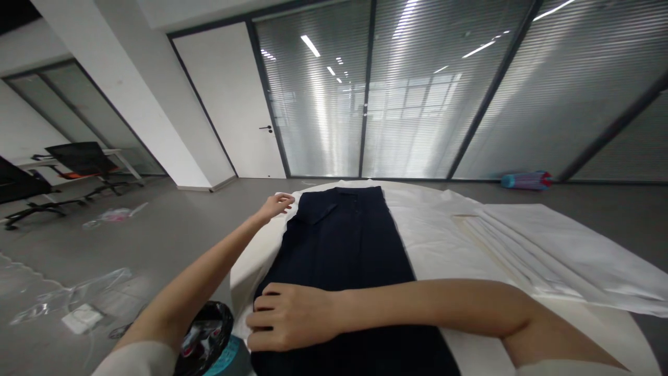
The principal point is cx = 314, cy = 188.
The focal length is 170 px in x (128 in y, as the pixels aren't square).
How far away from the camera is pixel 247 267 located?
15.58 inches

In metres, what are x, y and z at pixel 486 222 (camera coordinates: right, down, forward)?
(0.430, 0.114, 0.413)

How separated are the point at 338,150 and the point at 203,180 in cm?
420.1

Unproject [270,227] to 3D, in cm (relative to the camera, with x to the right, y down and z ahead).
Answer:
(-14.0, 16.4, 52.1)

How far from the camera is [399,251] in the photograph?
394 millimetres

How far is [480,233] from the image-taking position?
1.385ft

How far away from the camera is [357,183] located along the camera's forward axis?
772 millimetres

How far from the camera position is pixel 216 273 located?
0.288 meters

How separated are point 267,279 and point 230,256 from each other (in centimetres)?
12.1

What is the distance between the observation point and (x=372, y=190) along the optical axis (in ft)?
2.212

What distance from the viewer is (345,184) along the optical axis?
769 millimetres

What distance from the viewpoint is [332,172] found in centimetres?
518.0

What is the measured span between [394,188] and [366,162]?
3.282m

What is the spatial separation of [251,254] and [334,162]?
5021mm

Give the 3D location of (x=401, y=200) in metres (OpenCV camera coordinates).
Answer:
(0.319, 0.060, 0.608)

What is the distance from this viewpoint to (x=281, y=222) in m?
0.540

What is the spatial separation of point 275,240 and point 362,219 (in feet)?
0.887
